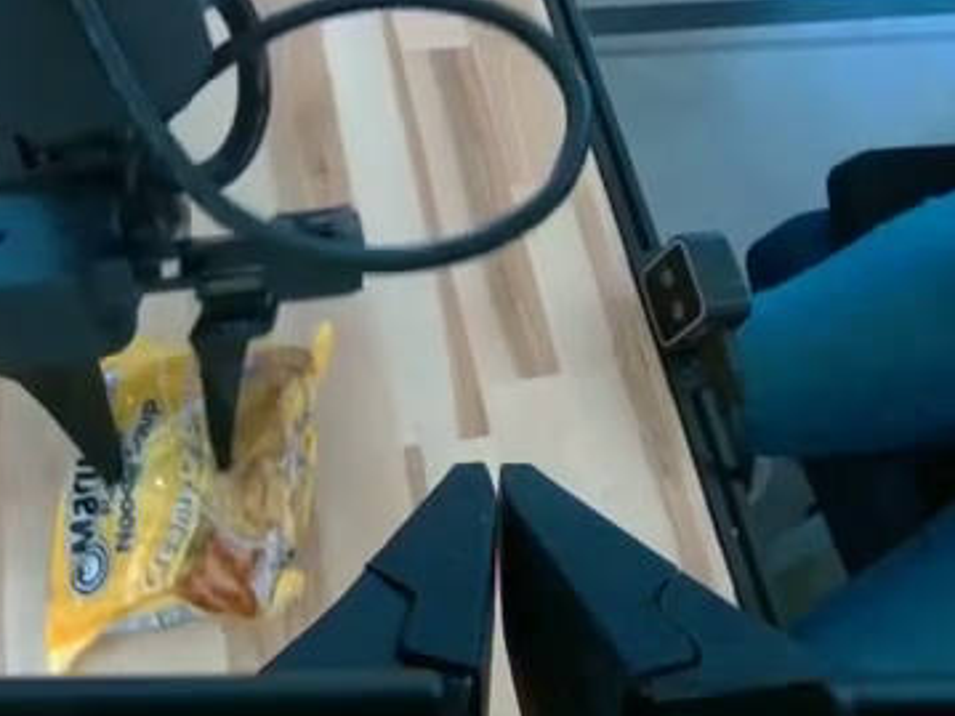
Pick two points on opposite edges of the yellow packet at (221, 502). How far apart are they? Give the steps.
Real size ≈ 10.4 cm
Edge pixels: (68, 484), (309, 513)
Size in the image = √((309 − 68)² + (513 − 484)²) = 243 px
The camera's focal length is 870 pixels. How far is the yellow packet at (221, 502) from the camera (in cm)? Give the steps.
Depth = focal length × real size ÷ size in the image = 870 × 10.4 ÷ 243 = 37.2 cm
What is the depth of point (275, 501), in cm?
38.5
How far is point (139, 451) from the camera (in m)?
0.38
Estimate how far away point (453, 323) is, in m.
0.44
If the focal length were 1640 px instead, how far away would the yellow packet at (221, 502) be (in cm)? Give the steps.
Depth = focal length × real size ÷ size in the image = 1640 × 10.4 ÷ 243 = 70.2 cm
